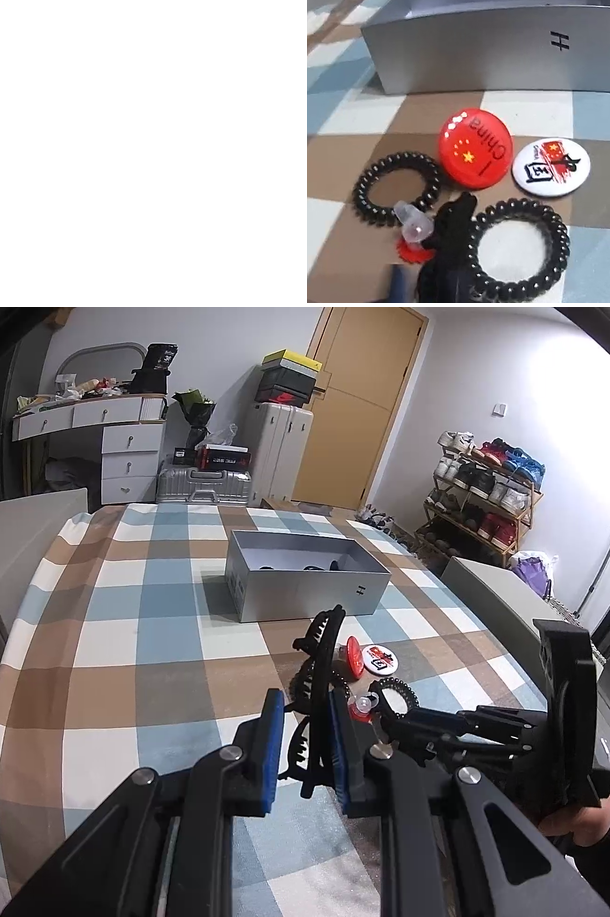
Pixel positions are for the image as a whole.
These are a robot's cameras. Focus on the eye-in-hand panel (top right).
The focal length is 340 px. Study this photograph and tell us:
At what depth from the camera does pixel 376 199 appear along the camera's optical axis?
188 mm

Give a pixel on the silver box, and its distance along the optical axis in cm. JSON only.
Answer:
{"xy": [495, 50], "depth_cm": 22.1}

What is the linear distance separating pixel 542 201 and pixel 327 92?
0.766 feet

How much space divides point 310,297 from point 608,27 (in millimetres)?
232

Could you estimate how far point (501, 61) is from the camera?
8.91 inches

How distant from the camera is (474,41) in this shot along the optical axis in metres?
0.219

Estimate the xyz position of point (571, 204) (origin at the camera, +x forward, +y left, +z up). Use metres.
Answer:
(0.160, -0.057, -0.025)

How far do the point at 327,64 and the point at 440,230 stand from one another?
11.49 inches

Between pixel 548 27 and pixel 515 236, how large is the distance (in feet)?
0.433

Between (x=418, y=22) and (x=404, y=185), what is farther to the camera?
(x=418, y=22)

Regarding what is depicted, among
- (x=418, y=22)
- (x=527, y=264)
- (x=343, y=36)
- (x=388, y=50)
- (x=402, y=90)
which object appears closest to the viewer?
(x=527, y=264)

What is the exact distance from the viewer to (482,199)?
173 millimetres

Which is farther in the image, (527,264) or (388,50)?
(388,50)

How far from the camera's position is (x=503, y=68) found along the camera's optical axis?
22.9cm

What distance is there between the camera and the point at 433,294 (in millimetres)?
121

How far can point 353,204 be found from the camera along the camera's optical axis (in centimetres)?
18.8

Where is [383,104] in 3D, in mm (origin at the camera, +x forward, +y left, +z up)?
(262, 59, 38)

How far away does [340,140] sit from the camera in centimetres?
23.9
